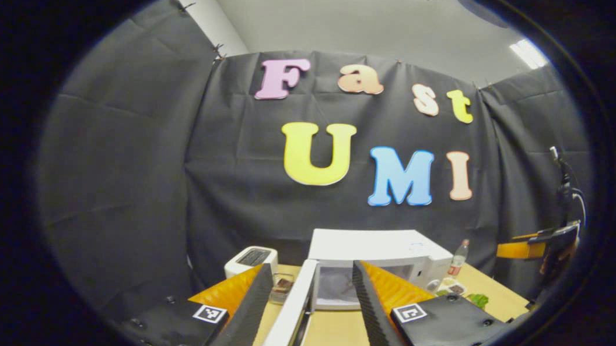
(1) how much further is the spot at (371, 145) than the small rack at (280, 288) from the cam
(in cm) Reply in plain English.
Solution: About 38.7 cm.
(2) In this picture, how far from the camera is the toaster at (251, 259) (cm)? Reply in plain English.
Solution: Close to 54.3 cm.
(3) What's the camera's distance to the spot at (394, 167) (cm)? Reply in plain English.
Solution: Roughly 85.3 cm.
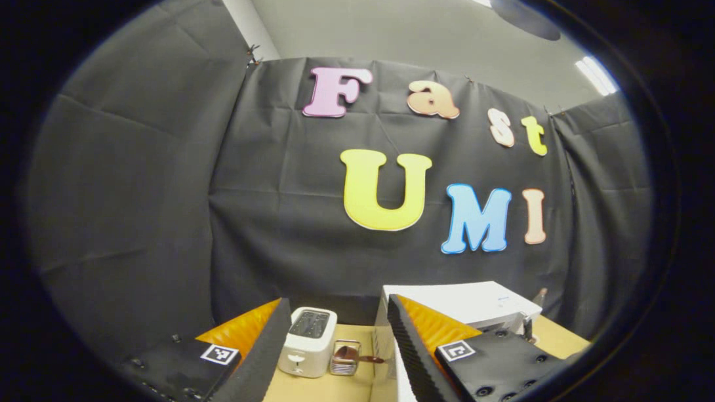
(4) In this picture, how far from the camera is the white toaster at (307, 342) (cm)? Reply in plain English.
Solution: Close to 37.0 cm.
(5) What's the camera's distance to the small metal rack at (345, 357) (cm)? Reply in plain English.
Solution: Roughly 40.3 cm.
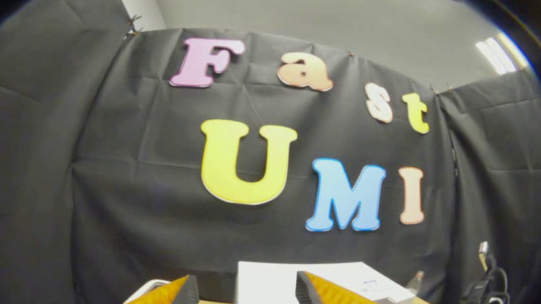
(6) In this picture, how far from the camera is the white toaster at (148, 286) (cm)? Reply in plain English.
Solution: Close to 38.3 cm.
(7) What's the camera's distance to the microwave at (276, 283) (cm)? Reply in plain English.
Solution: Roughly 39.8 cm.
